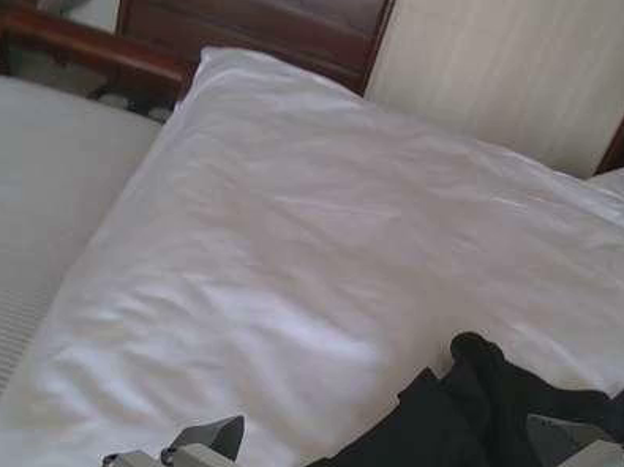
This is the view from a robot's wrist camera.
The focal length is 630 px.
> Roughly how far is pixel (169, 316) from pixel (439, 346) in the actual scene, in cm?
23.7 centimeters
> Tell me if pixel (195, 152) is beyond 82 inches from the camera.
no
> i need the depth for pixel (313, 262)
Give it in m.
0.629 meters
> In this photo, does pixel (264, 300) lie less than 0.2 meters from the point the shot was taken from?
no
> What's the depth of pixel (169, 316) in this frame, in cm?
48.1 centimeters
